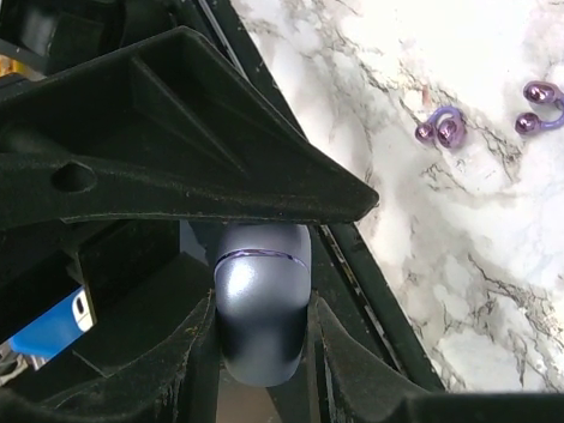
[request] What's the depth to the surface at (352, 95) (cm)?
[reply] 34.2 centimeters
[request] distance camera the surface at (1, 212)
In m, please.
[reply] 0.106 meters
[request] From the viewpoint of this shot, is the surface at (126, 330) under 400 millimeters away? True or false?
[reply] True
